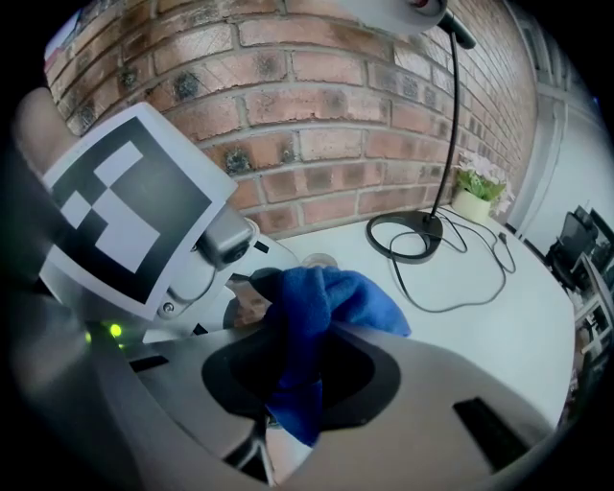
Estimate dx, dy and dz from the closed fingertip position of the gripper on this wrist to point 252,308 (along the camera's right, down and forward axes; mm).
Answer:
(-158, 150, 313)

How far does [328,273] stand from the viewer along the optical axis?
0.113 metres

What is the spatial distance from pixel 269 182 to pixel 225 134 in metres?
0.096

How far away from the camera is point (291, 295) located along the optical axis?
0.097 metres

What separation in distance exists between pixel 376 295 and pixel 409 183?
0.325m

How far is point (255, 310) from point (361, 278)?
41.8cm

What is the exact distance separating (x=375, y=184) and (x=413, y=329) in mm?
266

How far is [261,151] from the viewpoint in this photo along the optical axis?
18.4 cm

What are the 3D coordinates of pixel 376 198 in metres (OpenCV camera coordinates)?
(0.160, -0.102, 0.295)

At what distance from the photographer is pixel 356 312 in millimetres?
101

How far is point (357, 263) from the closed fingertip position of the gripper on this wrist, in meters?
0.153

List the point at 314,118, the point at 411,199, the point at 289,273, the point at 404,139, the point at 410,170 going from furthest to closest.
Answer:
1. the point at 411,199
2. the point at 410,170
3. the point at 404,139
4. the point at 314,118
5. the point at 289,273

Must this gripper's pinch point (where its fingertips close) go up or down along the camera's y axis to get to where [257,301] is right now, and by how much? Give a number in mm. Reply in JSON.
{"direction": "down", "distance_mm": 118}

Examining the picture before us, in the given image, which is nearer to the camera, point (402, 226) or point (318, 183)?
point (318, 183)

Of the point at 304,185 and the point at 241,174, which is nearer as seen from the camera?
the point at 241,174

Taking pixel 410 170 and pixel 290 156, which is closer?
pixel 290 156

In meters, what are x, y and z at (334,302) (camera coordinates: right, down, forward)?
(0.022, 0.043, 0.102)

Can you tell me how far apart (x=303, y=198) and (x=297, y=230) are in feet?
0.227

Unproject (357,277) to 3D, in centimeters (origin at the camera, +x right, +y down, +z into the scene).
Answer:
(4.4, 2.8, 11.6)

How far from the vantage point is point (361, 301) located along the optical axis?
105 mm

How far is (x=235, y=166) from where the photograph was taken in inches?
7.36

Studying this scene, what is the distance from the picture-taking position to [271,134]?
0.174 meters

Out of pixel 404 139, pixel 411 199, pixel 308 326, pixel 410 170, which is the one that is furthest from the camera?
pixel 411 199

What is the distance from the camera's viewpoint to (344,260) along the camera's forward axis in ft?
0.770

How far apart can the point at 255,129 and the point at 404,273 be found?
1.012ft

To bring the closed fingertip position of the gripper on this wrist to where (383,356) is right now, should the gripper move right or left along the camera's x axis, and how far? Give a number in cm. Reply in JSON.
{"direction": "right", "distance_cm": 4.2}

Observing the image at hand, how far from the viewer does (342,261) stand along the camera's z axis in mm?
233
